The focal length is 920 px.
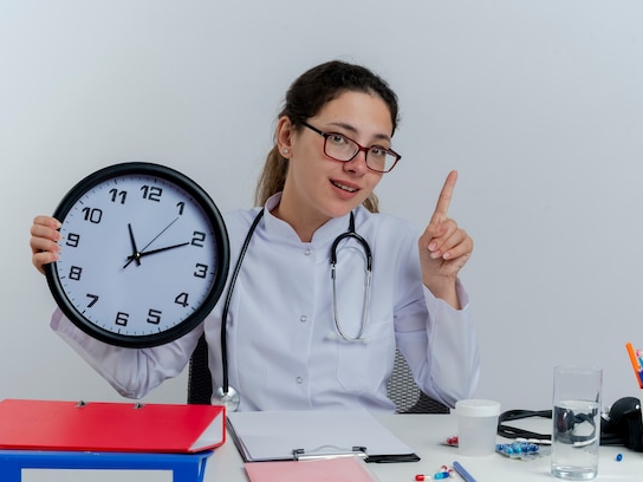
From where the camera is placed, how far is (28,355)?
2900 mm

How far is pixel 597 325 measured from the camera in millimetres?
3140

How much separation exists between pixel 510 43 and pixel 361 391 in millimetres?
1587

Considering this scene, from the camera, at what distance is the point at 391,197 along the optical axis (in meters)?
3.03

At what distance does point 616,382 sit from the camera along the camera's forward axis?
316cm

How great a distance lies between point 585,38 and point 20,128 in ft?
6.21

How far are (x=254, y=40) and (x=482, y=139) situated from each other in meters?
0.83

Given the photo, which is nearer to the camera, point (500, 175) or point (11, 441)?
point (11, 441)

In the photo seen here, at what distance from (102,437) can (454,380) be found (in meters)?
0.96

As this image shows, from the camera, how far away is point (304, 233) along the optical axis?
2144 mm

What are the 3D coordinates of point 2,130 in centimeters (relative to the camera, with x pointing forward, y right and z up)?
(289, -100, 35)

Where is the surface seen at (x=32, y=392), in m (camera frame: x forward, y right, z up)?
(2.90, -0.91, -0.48)

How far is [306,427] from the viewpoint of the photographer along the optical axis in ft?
5.19

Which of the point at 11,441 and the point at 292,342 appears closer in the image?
the point at 11,441

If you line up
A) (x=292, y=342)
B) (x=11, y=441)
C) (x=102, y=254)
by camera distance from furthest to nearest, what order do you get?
(x=292, y=342) → (x=102, y=254) → (x=11, y=441)

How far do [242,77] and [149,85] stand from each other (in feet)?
0.98

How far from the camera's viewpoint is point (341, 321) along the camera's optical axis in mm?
2028

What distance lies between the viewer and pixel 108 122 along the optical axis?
2.93 metres

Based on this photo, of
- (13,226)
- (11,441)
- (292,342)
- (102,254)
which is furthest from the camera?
(13,226)

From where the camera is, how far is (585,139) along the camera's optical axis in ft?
10.2

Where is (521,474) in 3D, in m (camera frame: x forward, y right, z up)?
(1.40, 0.30, -0.36)

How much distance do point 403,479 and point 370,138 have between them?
877 millimetres

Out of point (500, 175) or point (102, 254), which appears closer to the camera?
point (102, 254)
